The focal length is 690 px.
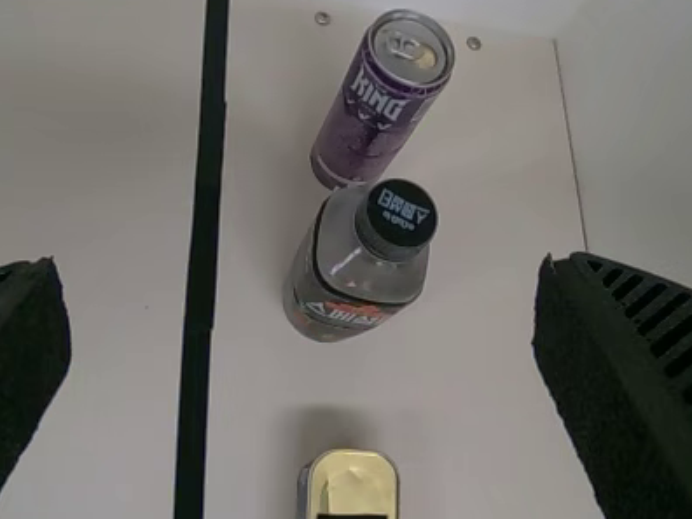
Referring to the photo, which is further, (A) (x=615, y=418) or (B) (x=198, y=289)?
(B) (x=198, y=289)

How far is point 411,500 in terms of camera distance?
46.6cm

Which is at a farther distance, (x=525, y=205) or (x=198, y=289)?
(x=525, y=205)

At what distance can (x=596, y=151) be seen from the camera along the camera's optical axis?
57.2 cm

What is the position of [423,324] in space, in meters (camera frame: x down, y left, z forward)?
(0.047, -0.058, 0.511)

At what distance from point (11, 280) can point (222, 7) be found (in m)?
0.50

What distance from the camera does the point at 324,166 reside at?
0.51 meters

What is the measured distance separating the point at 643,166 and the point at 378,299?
0.27 m

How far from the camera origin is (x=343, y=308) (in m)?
0.39

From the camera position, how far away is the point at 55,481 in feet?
1.36

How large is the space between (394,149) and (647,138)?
199 mm

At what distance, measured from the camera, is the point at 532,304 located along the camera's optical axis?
21.26 inches

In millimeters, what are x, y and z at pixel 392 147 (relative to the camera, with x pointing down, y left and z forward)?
(-77, -32, 467)

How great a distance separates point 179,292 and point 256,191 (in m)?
0.10

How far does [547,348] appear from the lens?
0.343 feet

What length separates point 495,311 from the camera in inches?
20.85

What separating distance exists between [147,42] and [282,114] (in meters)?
0.12

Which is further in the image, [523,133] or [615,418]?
[523,133]

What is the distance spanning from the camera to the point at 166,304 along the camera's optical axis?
46.6 centimetres

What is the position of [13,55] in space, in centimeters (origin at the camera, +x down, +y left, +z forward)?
(-15.0, 24.3, 49.4)

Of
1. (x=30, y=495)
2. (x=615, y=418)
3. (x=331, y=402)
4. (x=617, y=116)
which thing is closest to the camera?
(x=615, y=418)

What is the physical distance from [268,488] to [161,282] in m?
0.15

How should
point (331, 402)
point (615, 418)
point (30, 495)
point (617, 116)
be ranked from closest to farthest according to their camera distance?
1. point (615, 418)
2. point (30, 495)
3. point (331, 402)
4. point (617, 116)
